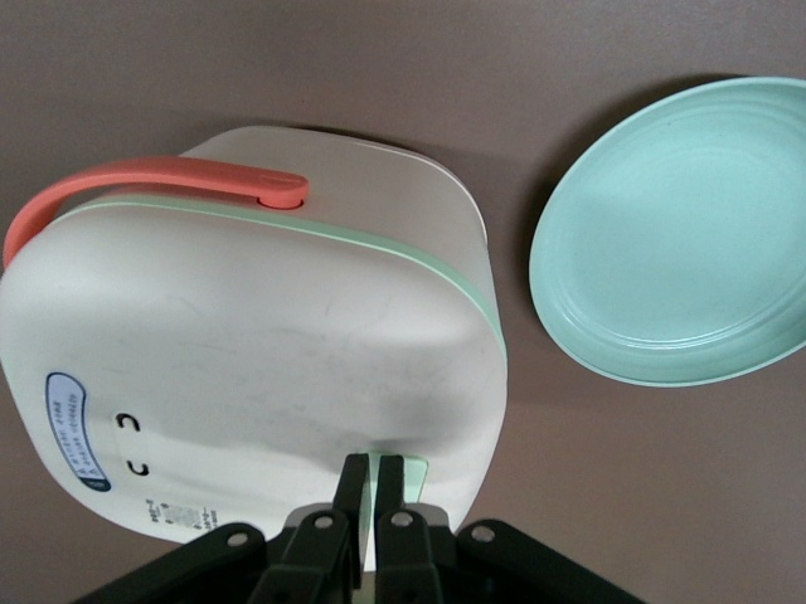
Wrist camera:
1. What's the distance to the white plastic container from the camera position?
15.2 centimeters
